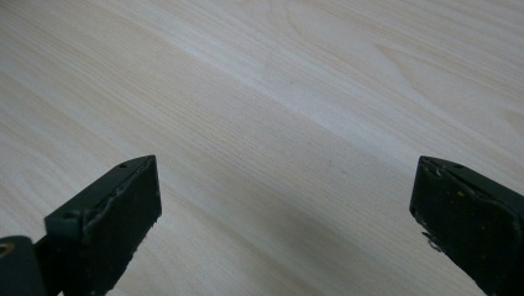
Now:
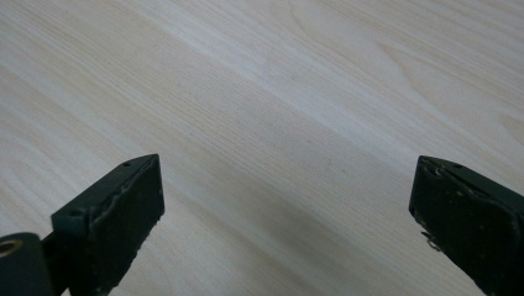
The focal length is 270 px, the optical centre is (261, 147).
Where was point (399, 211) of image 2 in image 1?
[402, 211]
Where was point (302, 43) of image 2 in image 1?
[299, 48]
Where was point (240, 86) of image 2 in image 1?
[239, 92]
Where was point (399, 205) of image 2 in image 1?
[402, 205]
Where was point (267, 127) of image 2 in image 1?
[267, 131]
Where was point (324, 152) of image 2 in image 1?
[324, 153]
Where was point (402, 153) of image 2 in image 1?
[403, 152]
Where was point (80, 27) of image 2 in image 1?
[88, 42]
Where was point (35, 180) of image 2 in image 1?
[45, 188]
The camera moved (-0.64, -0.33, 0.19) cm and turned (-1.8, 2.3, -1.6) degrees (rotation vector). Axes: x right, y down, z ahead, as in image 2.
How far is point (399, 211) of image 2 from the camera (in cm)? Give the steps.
In image 1: (402, 211)
Lens distortion: small
Corrected for the turn = (402, 211) rotated by (1.8, -2.3, 1.6) degrees = (386, 205)
Shift in x = 386 - 399 = -13 px
Pixels from centre = 386 - 261 = 125 px
Depth = (focal length * move right - pixels from centre * move ahead) / shift = (270 * (-0.64) - 125 * 0.19) / (-13) = (-172.8 - 23.75) / (-13) = -196.55 / (-13) = 15.1 cm
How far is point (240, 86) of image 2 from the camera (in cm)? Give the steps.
In image 1: (239, 92)
Lens distortion: small
Corrected for the turn = (239, 92) rotated by (1.8, -2.3, 1.6) degrees = (230, 82)
Shift in x = 230 - 240 = -10 px
Pixels from centre = 230 - 261 = -31 px
Depth = (focal length * move right - pixels from centre * move ahead) / shift = (270 * (-0.64) - (-31) * 0.19) / (-10) = (-172.8 - (-5.89)) / (-10) = -166.91 / (-10) = 16.7 cm
